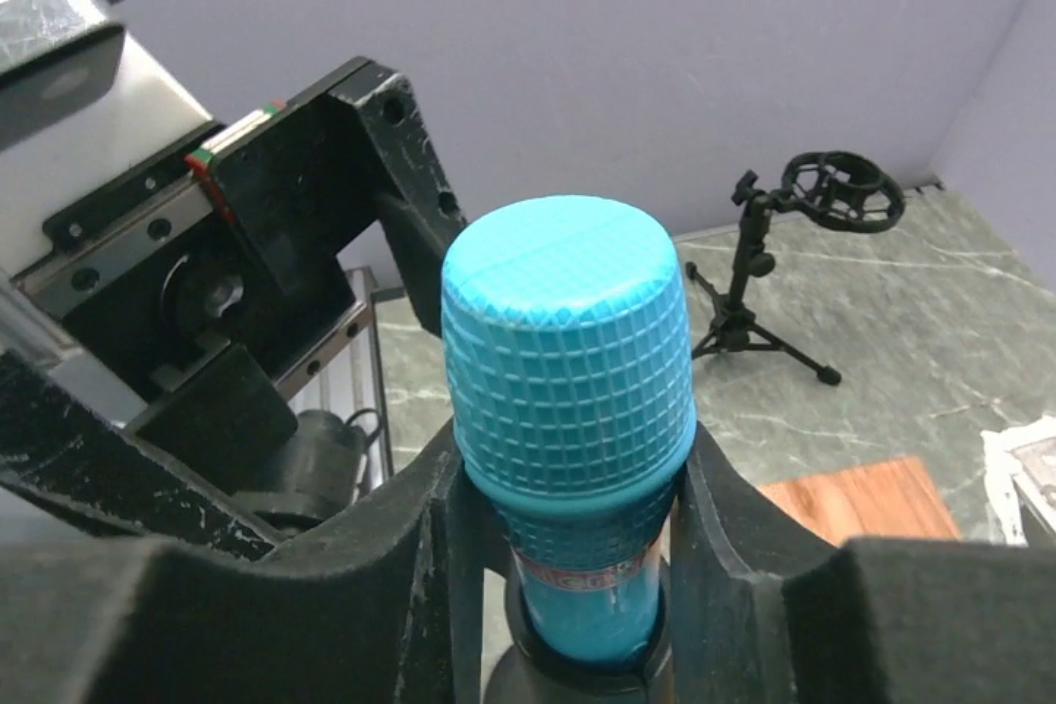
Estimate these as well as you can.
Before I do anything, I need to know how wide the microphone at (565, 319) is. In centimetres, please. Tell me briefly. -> The microphone at (565, 319) has a width of 4.0 cm.
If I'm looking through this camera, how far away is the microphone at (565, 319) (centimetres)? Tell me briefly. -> The distance from the camera to the microphone at (565, 319) is 8.7 cm.
